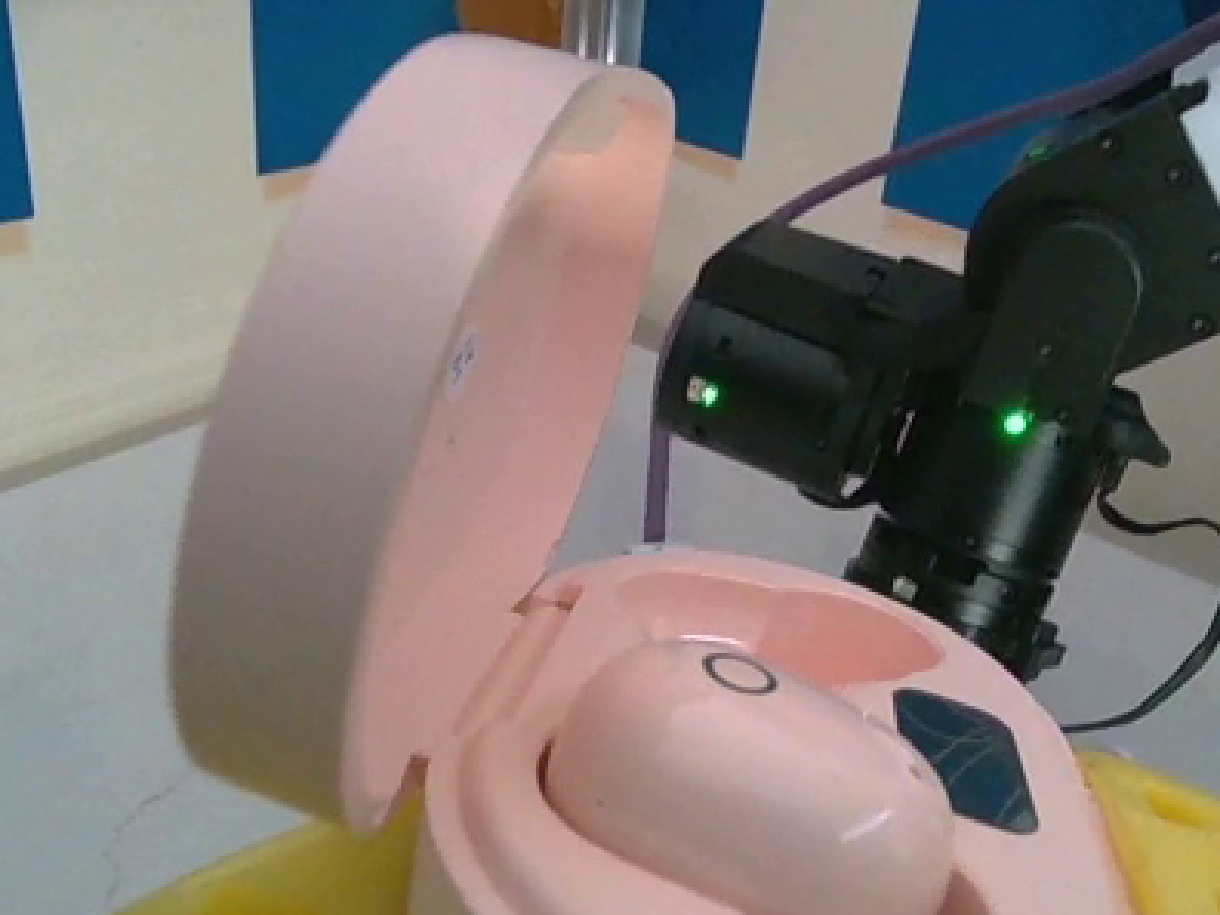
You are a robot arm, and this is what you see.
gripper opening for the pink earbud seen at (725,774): 1.2 cm
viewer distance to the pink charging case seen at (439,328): 4.5 cm
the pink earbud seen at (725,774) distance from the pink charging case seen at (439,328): 2.7 cm
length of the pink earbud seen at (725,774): 2.1 cm
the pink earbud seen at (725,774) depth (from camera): 5.8 cm
